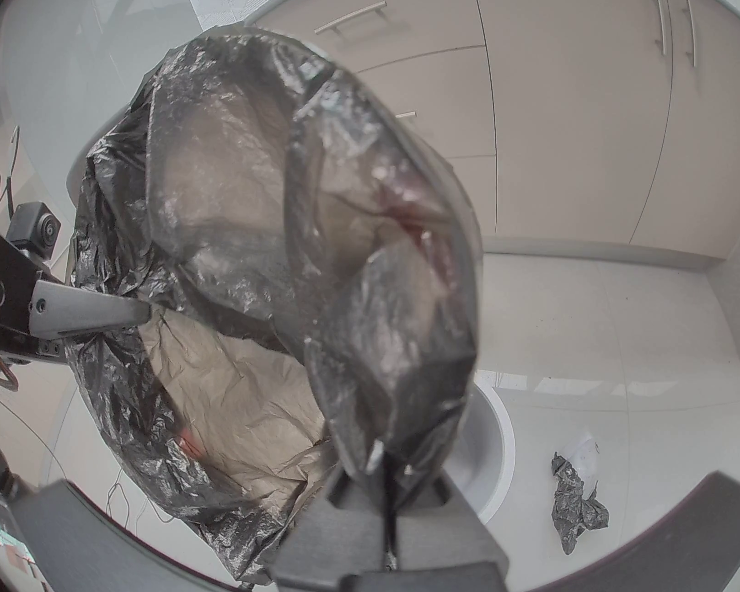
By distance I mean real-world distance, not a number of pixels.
(1) How far is point <529, 171> away from point <594, 216>? Roughly is fine.
Solution: 21 centimeters
(2) If you measured straight from point <524, 237> to point <500, 341> with a ruler, what would you get? Roughly is fine.
Solution: 28 centimeters
(3) depth from camera for point <587, 154>
Roughly is fine.
Solution: 32 centimeters
(4) Verify: point <529, 287> has smaller depth from the camera than point <594, 216>.
Solution: no
